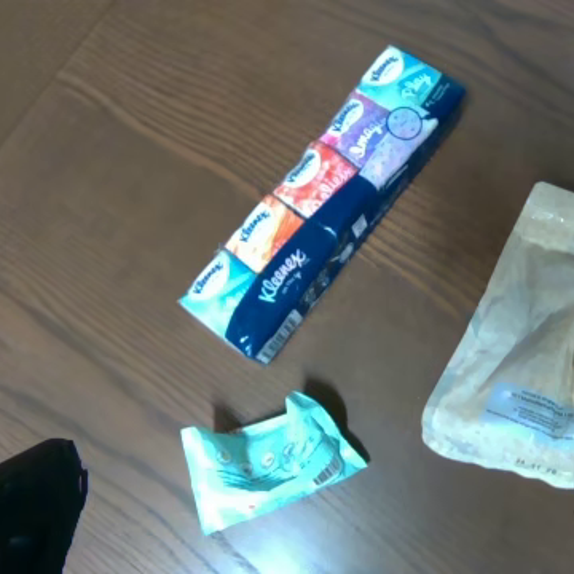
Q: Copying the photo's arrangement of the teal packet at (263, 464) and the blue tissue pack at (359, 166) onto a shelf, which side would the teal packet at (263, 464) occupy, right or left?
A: left
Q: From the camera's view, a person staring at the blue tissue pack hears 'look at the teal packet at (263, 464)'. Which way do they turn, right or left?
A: left
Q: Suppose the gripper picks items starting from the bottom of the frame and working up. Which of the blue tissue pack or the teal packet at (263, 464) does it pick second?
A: the blue tissue pack
